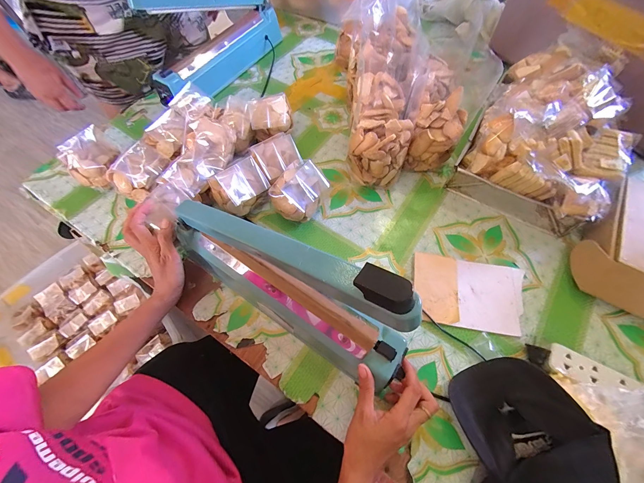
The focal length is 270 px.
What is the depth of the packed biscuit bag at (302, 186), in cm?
50.6
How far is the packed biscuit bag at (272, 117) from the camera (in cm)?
58.0
